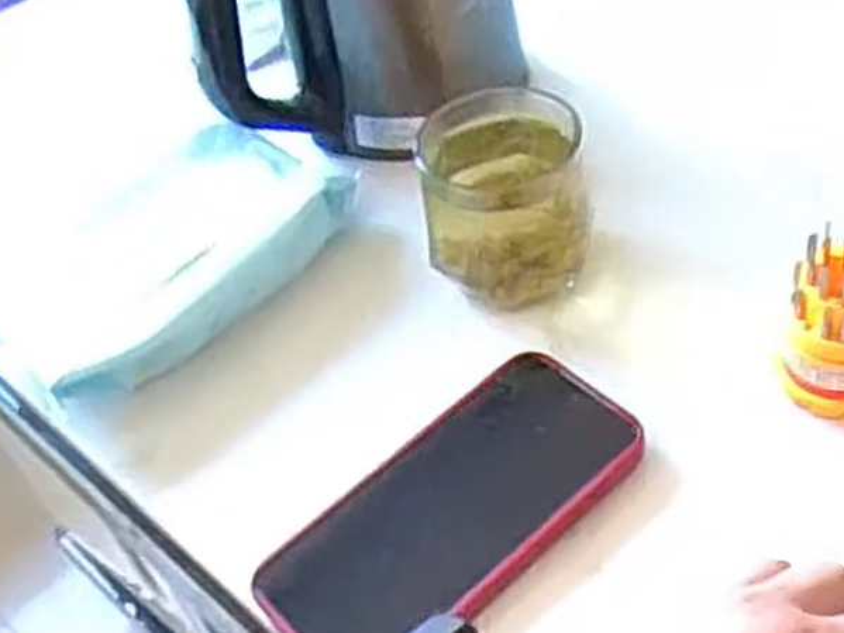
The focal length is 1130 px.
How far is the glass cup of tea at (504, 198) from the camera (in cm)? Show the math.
Edge pixels: (502, 87), (502, 310)
True size ≈ 10.9 cm
Apparent size = 310 − 87 = 223 px
Depth = focal length × true size / apparent size = 1130 × 10.9 / 223 = 55.2 cm
